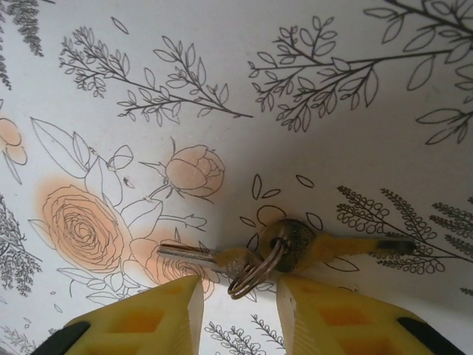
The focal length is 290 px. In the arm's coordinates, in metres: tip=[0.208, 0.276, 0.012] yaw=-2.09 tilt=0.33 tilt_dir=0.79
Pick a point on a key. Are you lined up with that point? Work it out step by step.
Key: at (306, 248)
Spot straight below the gripper: (242, 287)
Gap right in the image: about 0.020 m
Gap up in the image: about 0.018 m
Image right, in the arm's axes = (cos(yaw), sin(yaw)) = (cos(-2.09), sin(-2.09)) = (-0.496, -0.868)
Image up, in the arm's axes = (-sin(yaw), cos(yaw)) = (0.868, -0.496)
Move = gap right * image right + gap up * image up = 0.020 * (-0.496, -0.868) + 0.018 * (0.868, -0.496) = (0.006, -0.026) m
New position = tip + move = (0.208, 0.276) + (0.006, -0.026) = (0.214, 0.250) m
Length of the move = sqrt(0.006^2 + (-0.026)^2) = 0.027 m
Lined up (within 0.02 m)? 0.027 >= 0.02, so no
